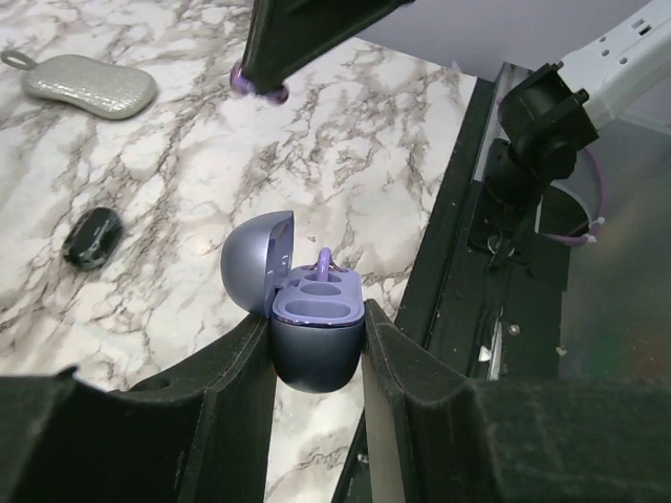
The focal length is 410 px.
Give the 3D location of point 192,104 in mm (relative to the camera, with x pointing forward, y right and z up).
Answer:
(527, -189, 197)

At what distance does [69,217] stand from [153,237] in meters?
0.088

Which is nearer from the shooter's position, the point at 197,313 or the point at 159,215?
the point at 197,313

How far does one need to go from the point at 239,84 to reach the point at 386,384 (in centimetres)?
17.5

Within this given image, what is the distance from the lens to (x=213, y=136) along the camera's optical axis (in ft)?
1.636

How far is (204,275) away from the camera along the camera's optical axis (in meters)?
0.391

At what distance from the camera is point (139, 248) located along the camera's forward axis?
1.307ft

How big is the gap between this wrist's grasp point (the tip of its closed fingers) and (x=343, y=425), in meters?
0.217

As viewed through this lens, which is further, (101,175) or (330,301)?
(101,175)

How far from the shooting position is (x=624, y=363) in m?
0.394

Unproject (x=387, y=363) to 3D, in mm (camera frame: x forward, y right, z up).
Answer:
(86, 10, -22)

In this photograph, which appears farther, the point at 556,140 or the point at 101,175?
the point at 101,175

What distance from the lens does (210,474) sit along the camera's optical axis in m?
0.067

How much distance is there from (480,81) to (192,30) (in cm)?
45.6

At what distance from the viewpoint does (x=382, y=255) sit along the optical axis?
1.416ft

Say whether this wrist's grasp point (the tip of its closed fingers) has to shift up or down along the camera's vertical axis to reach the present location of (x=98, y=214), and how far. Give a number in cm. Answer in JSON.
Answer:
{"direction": "up", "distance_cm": 5.9}

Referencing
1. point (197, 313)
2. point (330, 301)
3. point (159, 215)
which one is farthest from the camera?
point (159, 215)

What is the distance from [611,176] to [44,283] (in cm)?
67.6

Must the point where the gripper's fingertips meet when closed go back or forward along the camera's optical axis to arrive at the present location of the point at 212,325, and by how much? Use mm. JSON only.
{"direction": "forward", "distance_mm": 215}

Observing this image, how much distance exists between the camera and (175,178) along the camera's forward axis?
1.490ft

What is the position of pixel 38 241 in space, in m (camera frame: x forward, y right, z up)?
(0.388, -0.287, 0.014)

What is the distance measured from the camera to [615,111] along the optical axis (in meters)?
0.369

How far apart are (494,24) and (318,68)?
0.927ft

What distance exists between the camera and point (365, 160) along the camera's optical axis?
509mm

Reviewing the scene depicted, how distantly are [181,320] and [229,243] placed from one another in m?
0.279

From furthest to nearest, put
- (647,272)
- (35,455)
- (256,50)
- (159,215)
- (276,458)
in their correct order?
(647,272)
(159,215)
(276,458)
(256,50)
(35,455)

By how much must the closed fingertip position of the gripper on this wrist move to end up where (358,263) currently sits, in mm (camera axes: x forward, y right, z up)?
(272, 26, 12)
